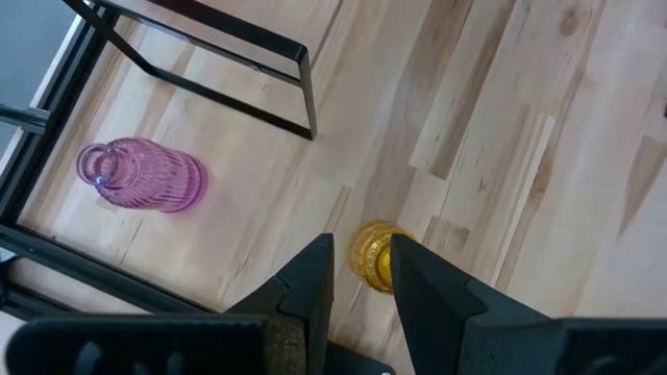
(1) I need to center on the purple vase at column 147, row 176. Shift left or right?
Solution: Left
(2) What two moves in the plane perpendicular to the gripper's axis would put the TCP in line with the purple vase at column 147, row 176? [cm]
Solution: 16.3 cm left, 2.7 cm down
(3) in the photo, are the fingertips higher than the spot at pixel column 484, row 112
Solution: No
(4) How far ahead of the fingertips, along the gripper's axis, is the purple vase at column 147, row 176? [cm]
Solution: About 16.2 cm
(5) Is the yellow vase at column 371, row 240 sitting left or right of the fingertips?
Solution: Right
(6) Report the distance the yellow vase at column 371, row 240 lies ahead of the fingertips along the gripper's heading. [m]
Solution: About 0.146 m
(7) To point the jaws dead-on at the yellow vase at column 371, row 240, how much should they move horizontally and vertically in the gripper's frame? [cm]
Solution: 1.8 cm right, 7.5 cm down
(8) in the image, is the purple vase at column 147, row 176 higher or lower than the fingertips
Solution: Higher
